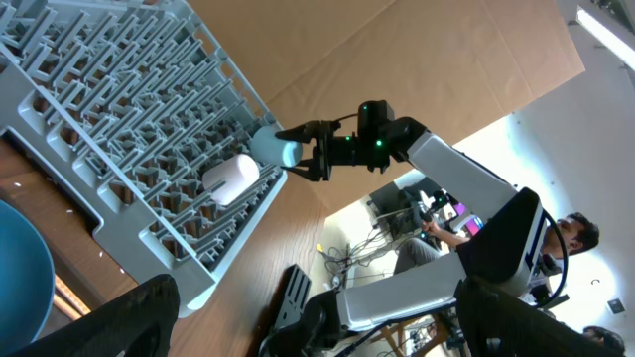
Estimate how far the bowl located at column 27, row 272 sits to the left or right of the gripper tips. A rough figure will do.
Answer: Left 0.29m.
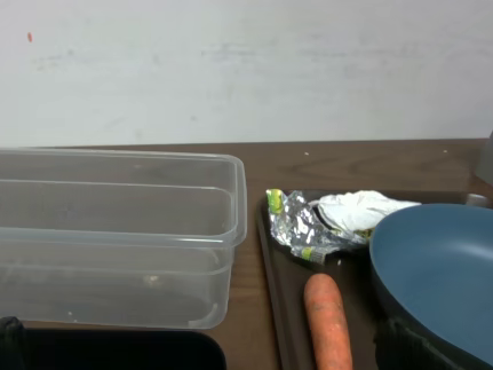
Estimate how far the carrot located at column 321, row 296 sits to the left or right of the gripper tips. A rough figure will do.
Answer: Right 0.09m.
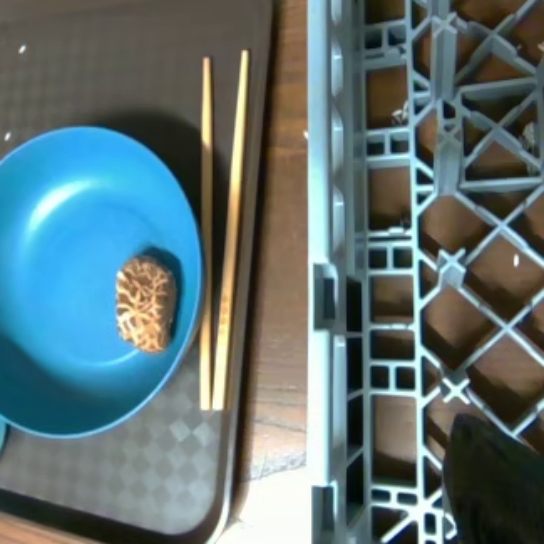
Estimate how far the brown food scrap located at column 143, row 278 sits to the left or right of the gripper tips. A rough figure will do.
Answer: Left 0.04m.
